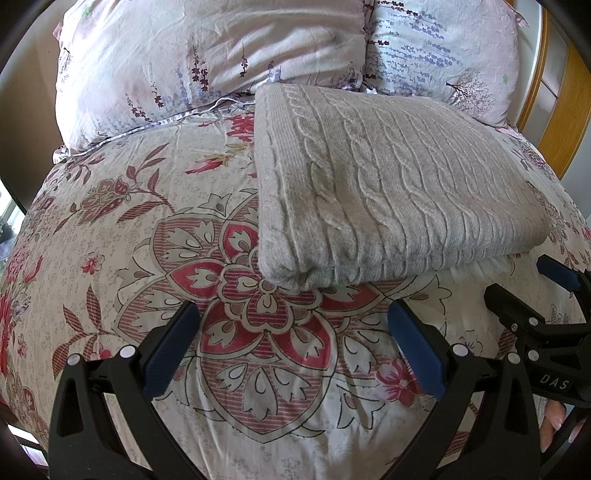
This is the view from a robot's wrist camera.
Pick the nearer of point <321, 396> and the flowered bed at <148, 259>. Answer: point <321, 396>
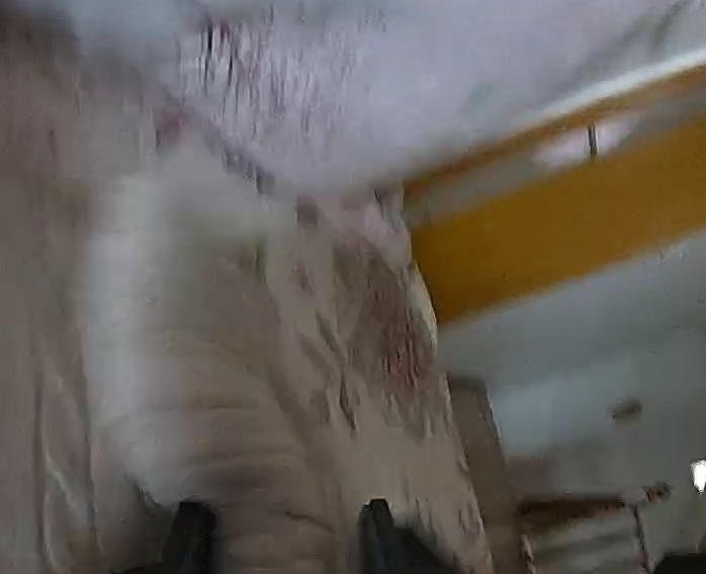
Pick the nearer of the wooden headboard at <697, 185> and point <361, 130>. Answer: point <361, 130>
